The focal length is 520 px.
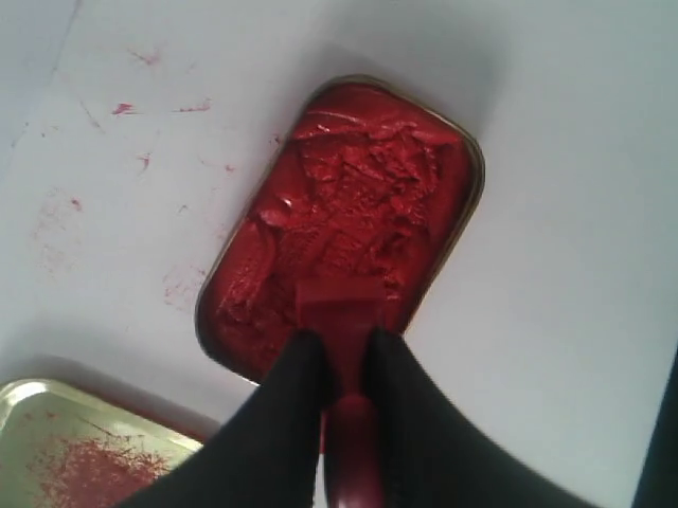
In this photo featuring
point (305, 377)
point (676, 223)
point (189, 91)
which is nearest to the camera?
point (305, 377)

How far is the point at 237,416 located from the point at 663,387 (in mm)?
248

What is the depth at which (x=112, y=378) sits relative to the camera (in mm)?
229

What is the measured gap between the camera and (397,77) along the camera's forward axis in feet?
0.749

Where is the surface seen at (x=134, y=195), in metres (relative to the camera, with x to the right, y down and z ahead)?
(-0.086, -0.015, 0.223)

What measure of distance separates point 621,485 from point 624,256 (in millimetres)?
112

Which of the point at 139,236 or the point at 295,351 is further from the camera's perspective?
the point at 139,236

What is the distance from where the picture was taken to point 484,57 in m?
0.231

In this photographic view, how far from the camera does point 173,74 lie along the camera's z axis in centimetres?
22.1

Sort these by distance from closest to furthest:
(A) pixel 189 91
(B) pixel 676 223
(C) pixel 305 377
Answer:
(C) pixel 305 377
(A) pixel 189 91
(B) pixel 676 223

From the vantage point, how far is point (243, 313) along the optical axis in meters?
0.218

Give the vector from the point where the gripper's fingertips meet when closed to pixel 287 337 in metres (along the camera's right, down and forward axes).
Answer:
(-0.023, 0.014, 0.105)

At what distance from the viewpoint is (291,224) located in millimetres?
224

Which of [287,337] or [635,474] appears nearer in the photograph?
[287,337]

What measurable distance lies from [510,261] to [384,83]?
0.099m

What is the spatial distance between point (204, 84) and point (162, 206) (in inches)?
2.18

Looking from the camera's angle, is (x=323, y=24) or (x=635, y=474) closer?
(x=323, y=24)

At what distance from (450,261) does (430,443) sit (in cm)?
17.0

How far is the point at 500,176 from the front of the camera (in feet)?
0.773

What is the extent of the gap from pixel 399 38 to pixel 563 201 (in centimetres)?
10.4

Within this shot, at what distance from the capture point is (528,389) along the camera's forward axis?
9.70 inches

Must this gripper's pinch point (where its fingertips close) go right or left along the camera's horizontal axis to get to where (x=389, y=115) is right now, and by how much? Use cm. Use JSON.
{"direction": "right", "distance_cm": 2.0}

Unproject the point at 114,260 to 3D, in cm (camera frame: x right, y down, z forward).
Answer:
(-9.5, 1.3, 22.5)

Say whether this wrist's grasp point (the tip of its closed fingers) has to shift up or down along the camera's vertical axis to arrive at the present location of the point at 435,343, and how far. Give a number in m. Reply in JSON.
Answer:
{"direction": "down", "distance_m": 0.020}

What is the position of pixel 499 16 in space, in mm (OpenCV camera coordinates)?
(71, -94, 230)

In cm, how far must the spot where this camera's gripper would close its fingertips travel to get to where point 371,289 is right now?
1.9

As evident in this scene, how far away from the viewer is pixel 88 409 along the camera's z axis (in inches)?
8.97
